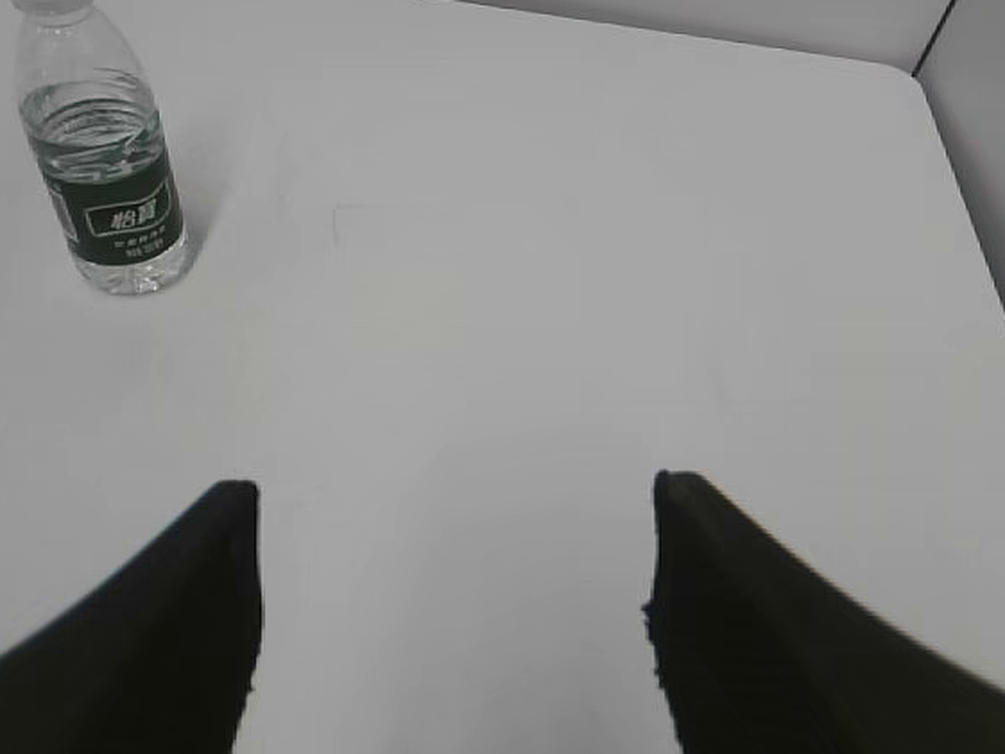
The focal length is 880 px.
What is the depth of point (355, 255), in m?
0.500
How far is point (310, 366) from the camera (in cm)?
44.5
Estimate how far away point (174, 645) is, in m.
0.086
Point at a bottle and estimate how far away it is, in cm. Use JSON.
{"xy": [104, 163], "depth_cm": 39.1}
